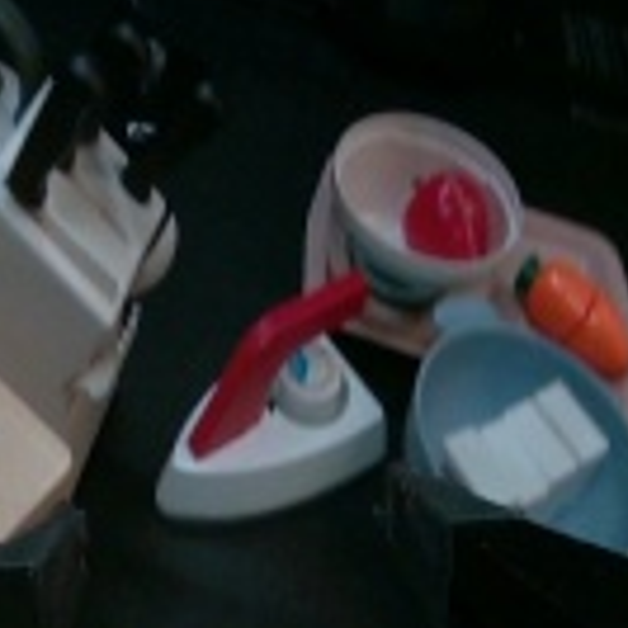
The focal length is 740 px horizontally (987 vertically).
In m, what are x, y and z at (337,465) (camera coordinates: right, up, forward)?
(0.012, -0.059, 0.383)

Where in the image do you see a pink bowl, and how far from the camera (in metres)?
[380, 186], 0.512 metres

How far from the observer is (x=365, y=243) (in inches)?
17.07

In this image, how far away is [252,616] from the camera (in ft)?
1.11

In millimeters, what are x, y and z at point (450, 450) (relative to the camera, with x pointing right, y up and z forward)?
(65, -50, 361)

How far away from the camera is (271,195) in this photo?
527mm

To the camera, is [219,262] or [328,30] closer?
[219,262]

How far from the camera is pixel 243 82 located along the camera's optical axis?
0.60 m

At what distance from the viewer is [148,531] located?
0.35 m

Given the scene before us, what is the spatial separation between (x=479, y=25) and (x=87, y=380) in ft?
1.69

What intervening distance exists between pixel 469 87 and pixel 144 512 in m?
0.44

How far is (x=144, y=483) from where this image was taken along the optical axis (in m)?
0.37

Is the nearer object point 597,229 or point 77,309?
point 77,309

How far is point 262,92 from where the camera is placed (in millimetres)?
601

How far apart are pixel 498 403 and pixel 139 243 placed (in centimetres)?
21.4

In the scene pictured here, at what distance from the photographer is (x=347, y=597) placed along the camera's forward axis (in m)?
0.36

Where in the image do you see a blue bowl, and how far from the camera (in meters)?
[606,498], 0.381 meters

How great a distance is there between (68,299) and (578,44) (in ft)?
2.07

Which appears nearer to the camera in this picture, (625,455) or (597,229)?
(625,455)

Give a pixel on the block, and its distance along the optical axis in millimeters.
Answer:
(68, 229), 278 millimeters
